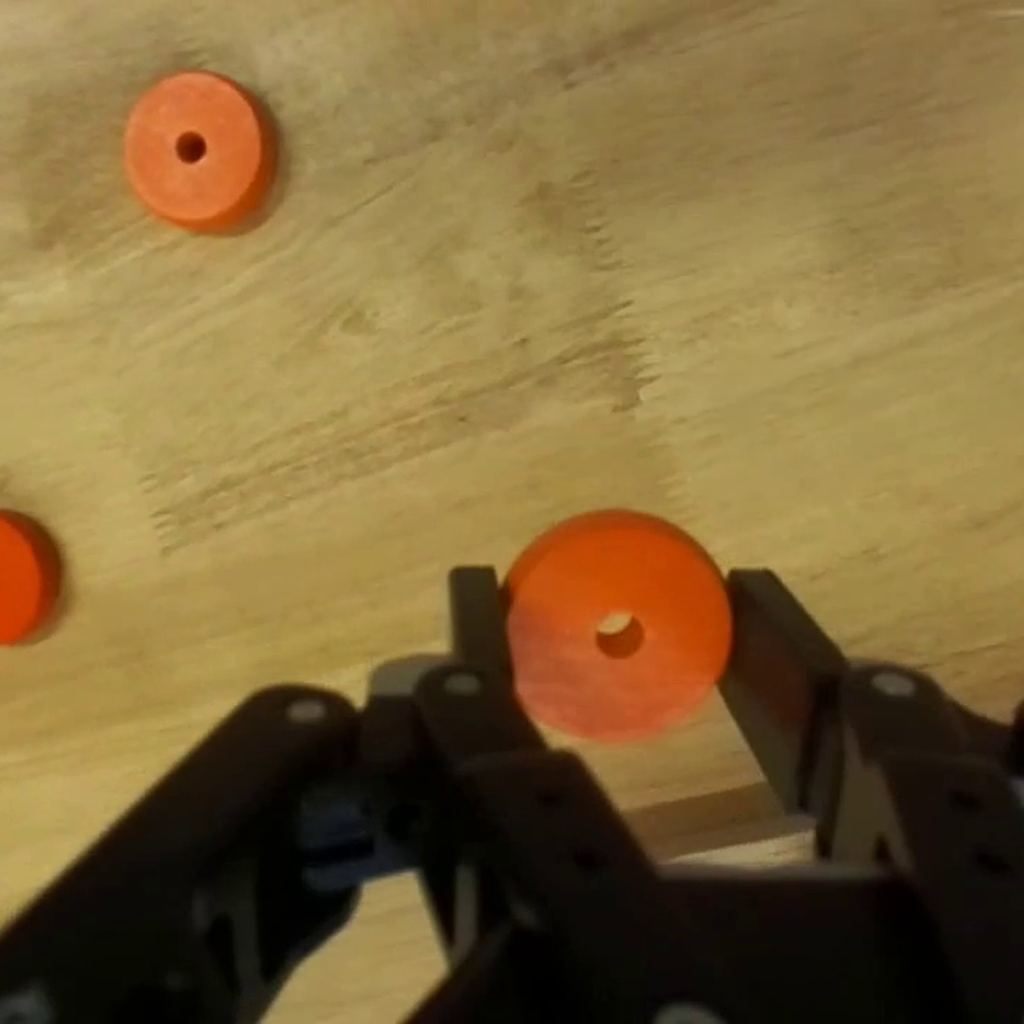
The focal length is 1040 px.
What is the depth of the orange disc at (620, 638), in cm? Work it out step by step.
Actual size ≈ 3.6 cm
Edge pixels: (604, 511), (634, 738)
Size in pixels = √((634 - 604)² + (738 - 511)²) = 229 px
Distance = focal length × actual size / size in pixels = 1040 × 3.6 / 229 = 16.3 cm
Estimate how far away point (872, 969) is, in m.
0.084
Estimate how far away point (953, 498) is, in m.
0.244
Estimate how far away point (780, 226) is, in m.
0.243
